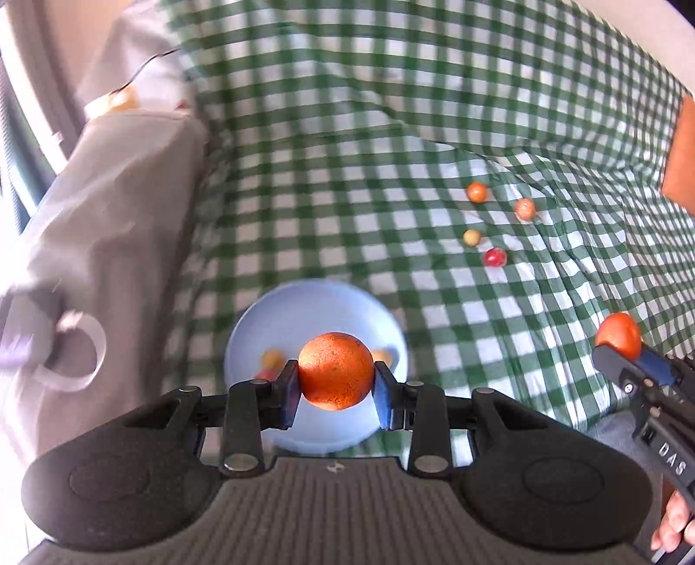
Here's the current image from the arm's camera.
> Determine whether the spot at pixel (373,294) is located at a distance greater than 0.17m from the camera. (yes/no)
yes
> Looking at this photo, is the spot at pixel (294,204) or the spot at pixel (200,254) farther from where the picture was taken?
spot at pixel (294,204)
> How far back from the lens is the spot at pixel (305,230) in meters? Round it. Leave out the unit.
0.47
